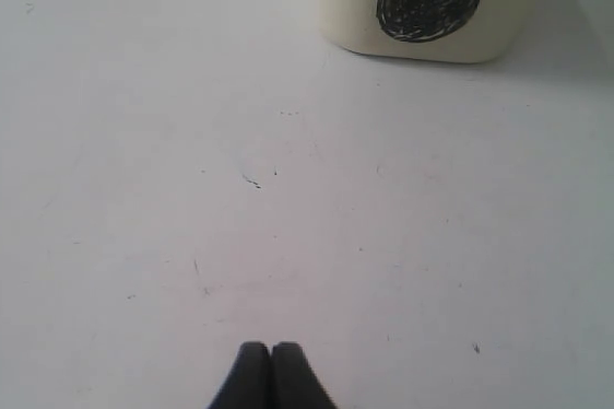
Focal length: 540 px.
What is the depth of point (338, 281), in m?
0.269
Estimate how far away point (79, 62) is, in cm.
38.4
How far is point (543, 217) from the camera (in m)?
0.309
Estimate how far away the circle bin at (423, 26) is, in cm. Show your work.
True size: about 14.0 cm
Opposite edges: (322, 31), (518, 31)
Size in the image = 518 - 322 = 196 px
Depth = focal length * true size / size in the image = 540 * 14.0 / 196 = 38.6 cm
